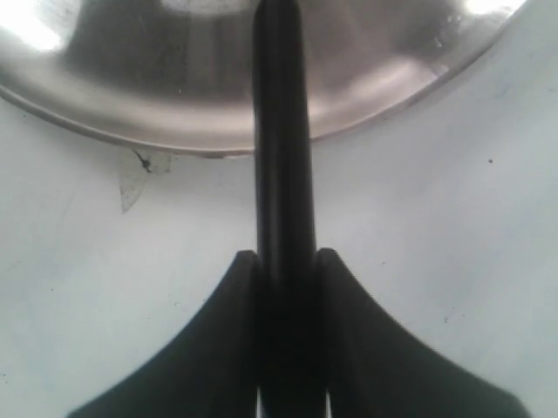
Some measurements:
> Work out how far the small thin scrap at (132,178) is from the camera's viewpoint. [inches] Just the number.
6.5
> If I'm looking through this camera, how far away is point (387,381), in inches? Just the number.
2.5
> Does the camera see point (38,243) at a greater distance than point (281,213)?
Yep.
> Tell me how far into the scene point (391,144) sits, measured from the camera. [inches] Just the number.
6.5
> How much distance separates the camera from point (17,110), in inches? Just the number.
6.3
